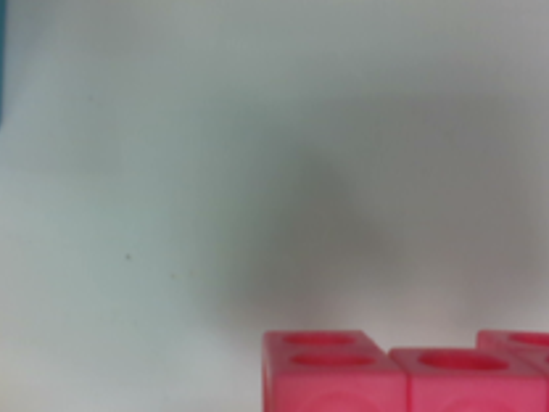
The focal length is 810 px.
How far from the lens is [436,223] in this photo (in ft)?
0.631

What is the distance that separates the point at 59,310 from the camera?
0.181 meters

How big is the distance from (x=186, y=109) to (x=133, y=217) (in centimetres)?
2.7

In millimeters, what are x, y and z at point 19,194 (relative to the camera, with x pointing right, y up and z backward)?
(-57, 3, -180)

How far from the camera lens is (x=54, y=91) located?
0.180 metres

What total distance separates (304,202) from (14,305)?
70mm

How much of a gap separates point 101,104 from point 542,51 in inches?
4.07

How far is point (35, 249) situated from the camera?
0.180 m

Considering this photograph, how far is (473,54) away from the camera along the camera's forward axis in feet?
0.633

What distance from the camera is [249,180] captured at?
0.186 metres

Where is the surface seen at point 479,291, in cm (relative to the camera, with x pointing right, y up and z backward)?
(4.9, -2.0, -19.4)

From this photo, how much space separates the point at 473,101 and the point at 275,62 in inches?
1.87

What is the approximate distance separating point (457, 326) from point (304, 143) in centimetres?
5.6

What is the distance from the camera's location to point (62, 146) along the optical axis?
181 millimetres

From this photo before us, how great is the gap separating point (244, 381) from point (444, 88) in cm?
8.3

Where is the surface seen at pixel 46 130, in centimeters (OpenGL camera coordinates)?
(-5.1, 1.7, -18.0)

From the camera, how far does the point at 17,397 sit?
0.591ft

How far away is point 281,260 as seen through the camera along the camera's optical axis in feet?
0.615
